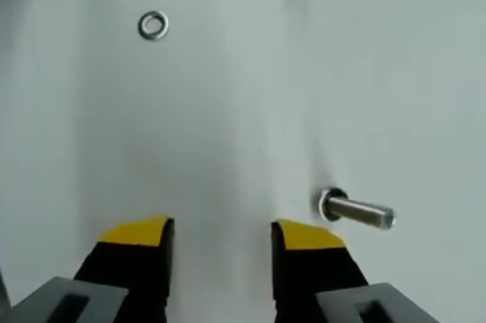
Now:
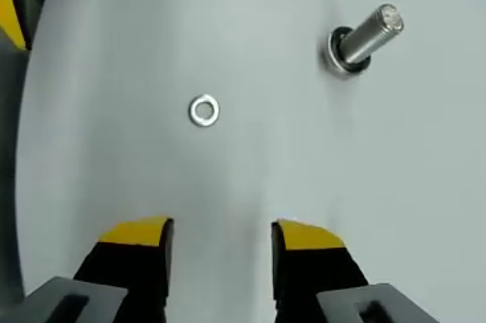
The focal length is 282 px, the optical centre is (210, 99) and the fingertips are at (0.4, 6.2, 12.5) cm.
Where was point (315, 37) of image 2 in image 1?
out of view
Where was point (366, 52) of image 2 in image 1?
out of view
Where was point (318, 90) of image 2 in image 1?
out of view
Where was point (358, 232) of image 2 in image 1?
[346, 155]
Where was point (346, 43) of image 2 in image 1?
out of view
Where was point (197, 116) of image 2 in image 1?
[147, 31]
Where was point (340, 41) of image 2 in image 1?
out of view
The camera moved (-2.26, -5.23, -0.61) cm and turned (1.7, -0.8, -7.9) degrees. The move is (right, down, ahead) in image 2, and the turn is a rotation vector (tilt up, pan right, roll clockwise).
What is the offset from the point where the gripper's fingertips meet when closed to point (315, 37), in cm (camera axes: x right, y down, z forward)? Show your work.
Match in image 1: out of view, so can't triangulate
Estimated depth ≈ 19.4 cm
Right of the camera ≈ 7.7 cm
Down from the camera ≈ -4.6 cm
Offset = (right, down, depth) - fingertips = (7.7, -4.6, 19.4) - (0.4, 6.2, 12.5) = (7.3, -10.8, 6.9) cm
Between the fingers? no
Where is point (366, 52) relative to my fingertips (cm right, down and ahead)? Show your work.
Match in image 1: out of view, so can't triangulate
Estimated depth ≈ 15.5 cm
Right of the camera ≈ 9.7 cm
Down from the camera ≈ -2.9 cm
Offset = (right, down, depth) - fingertips = (9.7, -2.9, 15.5) - (0.4, 6.2, 12.5) = (9.3, -9.1, 3.0) cm
Between the fingers? no
